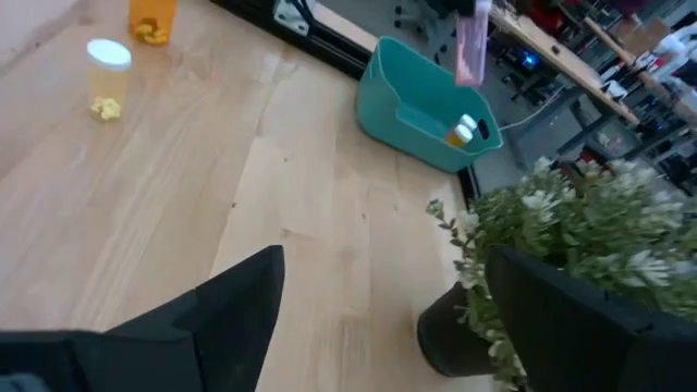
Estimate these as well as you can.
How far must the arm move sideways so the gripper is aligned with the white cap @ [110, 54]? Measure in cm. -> left 18.3 cm
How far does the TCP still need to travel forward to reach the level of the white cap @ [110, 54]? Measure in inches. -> 6.9 in
